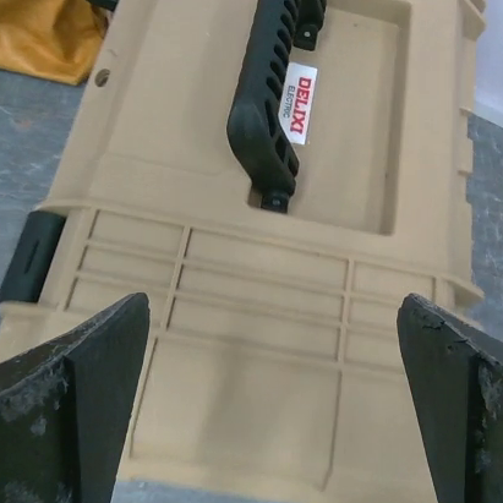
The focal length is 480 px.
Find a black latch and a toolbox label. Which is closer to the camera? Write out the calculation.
Black latch: pixel (23, 280), depth ≈ 23.5 cm
Toolbox label: pixel (300, 76), depth ≈ 30.1 cm
Compare the depths: 23.5 < 30.1
Answer: black latch
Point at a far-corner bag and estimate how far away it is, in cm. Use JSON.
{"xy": [9, 11], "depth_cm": 45.0}
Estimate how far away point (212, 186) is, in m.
0.248
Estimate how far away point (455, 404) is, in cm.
10.4
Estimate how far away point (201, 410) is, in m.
0.213
